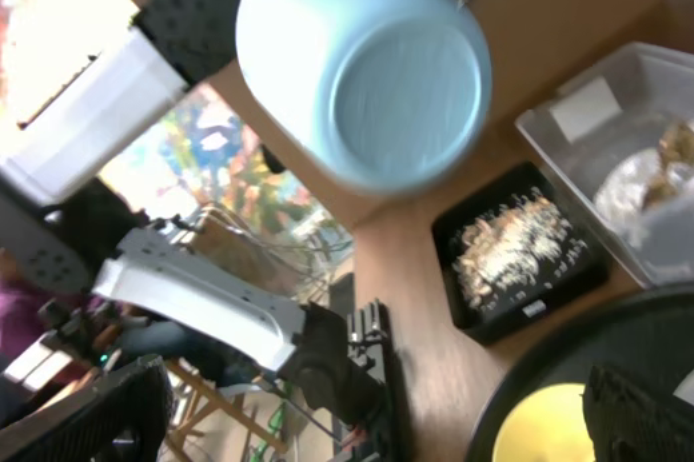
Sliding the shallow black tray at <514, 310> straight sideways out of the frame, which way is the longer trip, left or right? Left.
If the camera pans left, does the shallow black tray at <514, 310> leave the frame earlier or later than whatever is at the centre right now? Earlier.
